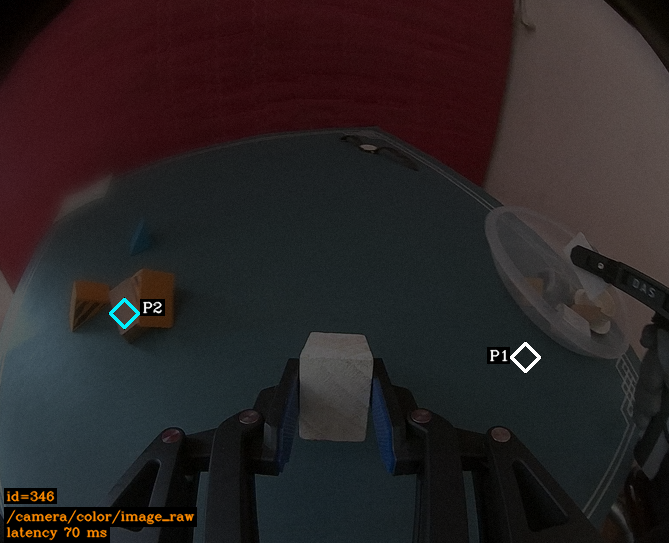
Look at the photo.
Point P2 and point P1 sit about 32.1 centimetres from each other.
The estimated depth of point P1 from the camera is 16.6 centimetres.
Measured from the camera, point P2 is 16.1 centimetres away.
